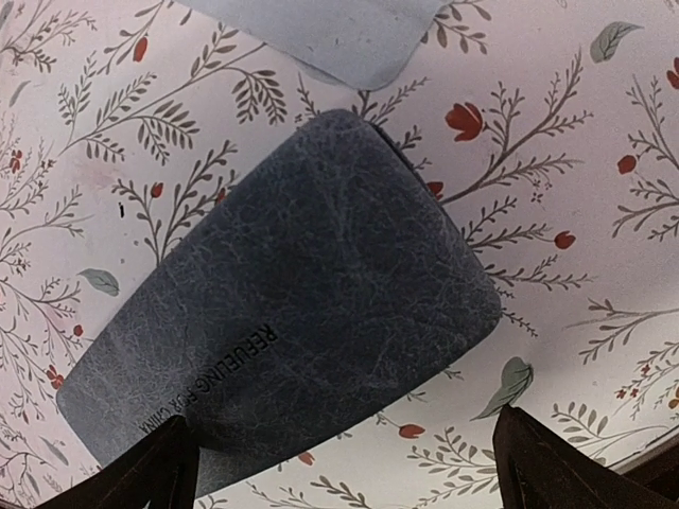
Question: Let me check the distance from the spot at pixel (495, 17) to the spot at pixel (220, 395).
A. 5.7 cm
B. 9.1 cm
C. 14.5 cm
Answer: C

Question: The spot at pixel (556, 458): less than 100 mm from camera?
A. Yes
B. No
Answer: A

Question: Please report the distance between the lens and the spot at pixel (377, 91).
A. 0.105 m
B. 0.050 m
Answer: A

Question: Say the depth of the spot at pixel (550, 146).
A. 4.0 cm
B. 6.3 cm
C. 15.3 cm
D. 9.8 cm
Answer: D

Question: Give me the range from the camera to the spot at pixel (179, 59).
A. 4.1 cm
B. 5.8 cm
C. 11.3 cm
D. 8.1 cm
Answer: C

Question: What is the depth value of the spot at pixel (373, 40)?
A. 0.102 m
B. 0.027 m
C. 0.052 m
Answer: A

